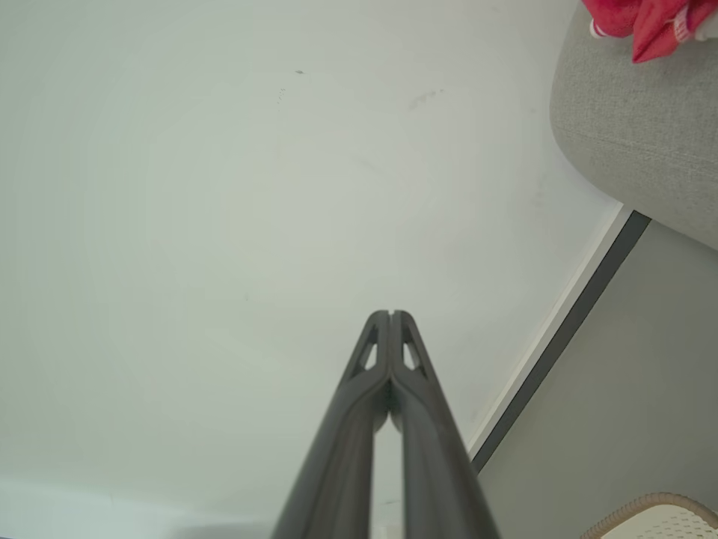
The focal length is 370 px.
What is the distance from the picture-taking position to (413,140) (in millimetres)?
526

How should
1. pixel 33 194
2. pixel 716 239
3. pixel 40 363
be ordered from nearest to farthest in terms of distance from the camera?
pixel 716 239
pixel 33 194
pixel 40 363

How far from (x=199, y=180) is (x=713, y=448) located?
774mm

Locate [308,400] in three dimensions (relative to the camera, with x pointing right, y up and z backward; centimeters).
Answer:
(-10.8, -27.0, -74.0)

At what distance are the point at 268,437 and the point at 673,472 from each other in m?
0.730

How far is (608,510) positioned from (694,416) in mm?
203

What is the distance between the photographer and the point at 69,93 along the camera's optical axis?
1.661 ft

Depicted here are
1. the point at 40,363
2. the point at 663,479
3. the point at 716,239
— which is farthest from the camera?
the point at 40,363

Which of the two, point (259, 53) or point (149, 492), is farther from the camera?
point (149, 492)

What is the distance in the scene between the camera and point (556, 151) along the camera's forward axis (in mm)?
527

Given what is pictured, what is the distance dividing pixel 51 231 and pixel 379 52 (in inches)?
21.70

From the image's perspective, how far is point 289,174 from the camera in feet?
1.805

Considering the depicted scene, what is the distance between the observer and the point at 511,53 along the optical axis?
0.476 metres

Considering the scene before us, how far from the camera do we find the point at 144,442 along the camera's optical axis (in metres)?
0.797

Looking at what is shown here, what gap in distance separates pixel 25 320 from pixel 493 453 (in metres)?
0.979

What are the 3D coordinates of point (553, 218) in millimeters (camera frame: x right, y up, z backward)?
(312, 83, -570)

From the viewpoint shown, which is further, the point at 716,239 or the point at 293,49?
the point at 293,49

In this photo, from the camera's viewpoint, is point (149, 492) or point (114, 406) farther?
point (149, 492)

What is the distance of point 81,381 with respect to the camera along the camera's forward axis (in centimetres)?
72.1

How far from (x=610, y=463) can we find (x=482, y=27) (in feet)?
2.177

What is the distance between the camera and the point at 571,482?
0.578 meters

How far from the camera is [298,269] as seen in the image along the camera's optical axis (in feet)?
2.014

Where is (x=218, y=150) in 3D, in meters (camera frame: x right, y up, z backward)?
(-0.197, 0.165, -0.538)
